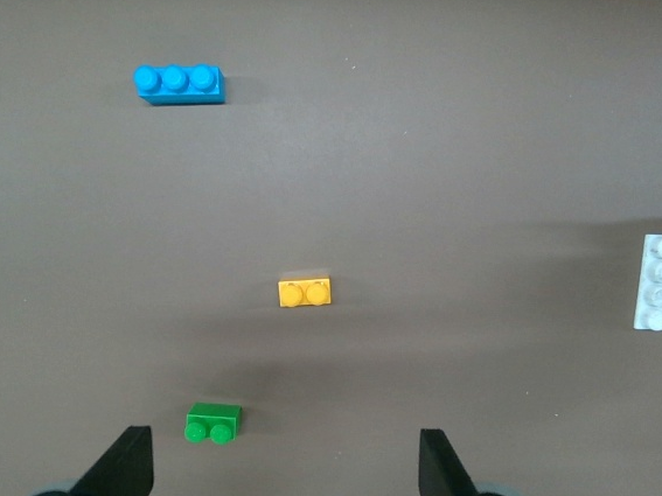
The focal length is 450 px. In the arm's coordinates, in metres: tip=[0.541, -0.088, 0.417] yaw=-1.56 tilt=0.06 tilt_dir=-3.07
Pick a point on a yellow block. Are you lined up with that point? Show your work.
Yellow block: at (311, 291)
Going straight down, the gripper lands at: (307, 266)
Gap right in the image ≈ 0.004 m
Gap up in the image ≈ -0.022 m
Image right, in the arm's axes = (cos(yaw), sin(yaw)) = (cos(-1.56), sin(-1.56)) = (0.011, -1.000)
Image up, in the arm's axes = (-sin(yaw), cos(yaw)) = (1.000, 0.011)
Move = gap right × image right + gap up × image up = 0.004 × (0.011, -1.000) + (-0.022) × (1.000, 0.011) = (-0.022, -0.004) m
New position = tip + move = (0.541, -0.088) + (-0.022, -0.004) = (0.519, -0.092) m
Distance to move = √((-0.022)² + (-0.004)²) = 0.022 m
Lined up (within 0.02 m)? 0.022 ≥ 0.02, so no
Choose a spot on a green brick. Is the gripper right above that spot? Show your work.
Green brick: at (213, 420)
Going straight down, the gripper lands at: (307, 266)
Gap right in the image ≈ -0.122 m
Gap up in the image ≈ -0.185 m
Image right, in the arm's axes = (cos(yaw), sin(yaw)) = (cos(-1.56), sin(-1.56)) = (0.011, -1.000)
Image up, in the arm's axes = (-sin(yaw), cos(yaw)) = (1.000, 0.011)
Move = gap right × image right + gap up × image up = -0.122 × (0.011, -1.000) + (-0.185) × (1.000, 0.011) = (-0.186, 0.120) m
New position = tip + move = (0.541, -0.088) + (-0.186, 0.120) = (0.355, 0.032) m
Distance to move = √((-0.186)² + 0.120²) = 0.221 m
Lined up (within 0.02 m)? 0.221 ≥ 0.02, so no
